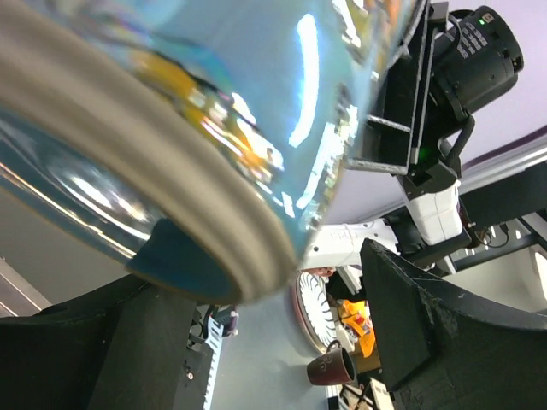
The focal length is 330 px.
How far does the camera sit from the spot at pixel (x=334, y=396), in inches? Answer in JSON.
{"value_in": 28.7}

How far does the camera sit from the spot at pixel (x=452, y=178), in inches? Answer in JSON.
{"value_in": 12.4}

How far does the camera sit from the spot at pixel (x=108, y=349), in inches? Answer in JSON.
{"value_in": 2.8}

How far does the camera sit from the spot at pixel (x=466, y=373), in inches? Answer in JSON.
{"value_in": 2.5}

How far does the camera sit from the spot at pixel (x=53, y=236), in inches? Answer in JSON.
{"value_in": 12.7}

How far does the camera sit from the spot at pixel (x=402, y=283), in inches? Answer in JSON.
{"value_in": 3.8}

